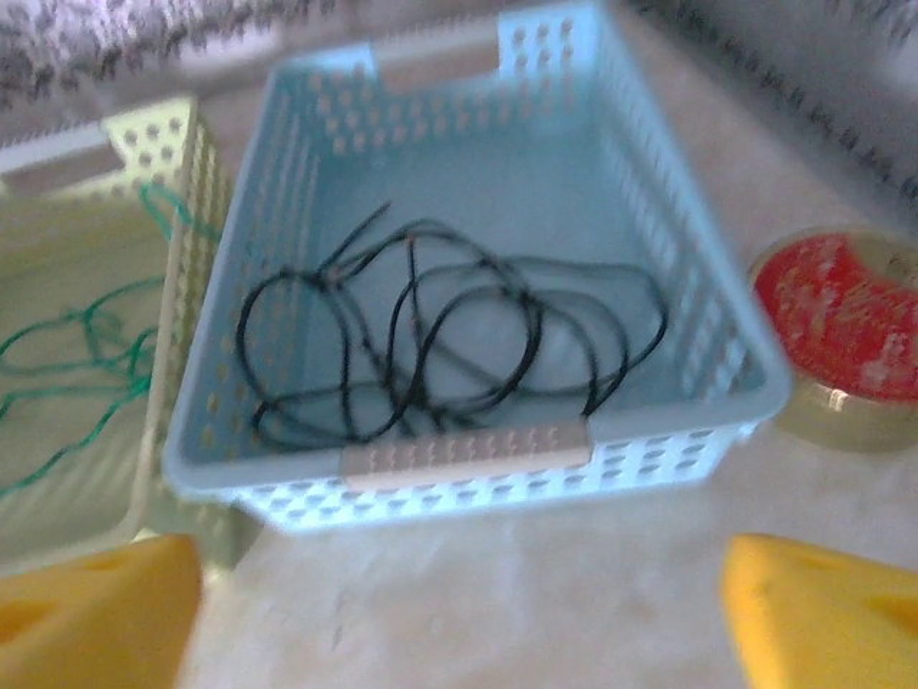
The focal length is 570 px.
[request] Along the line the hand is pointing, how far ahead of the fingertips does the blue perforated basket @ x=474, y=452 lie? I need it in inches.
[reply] Roughly 3 inches ahead of the tips.
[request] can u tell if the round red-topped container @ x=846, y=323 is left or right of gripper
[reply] I'm going with right.
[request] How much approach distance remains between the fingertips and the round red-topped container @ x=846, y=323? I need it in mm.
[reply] That'd be 143 millimeters.
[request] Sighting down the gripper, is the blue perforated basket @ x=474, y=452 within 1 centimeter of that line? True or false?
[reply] False.
